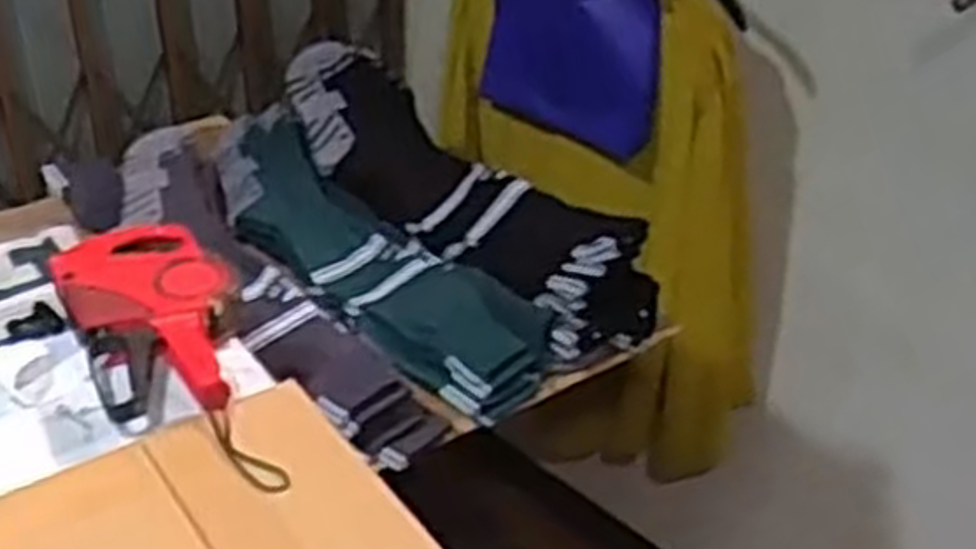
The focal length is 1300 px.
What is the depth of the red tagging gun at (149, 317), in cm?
102.8
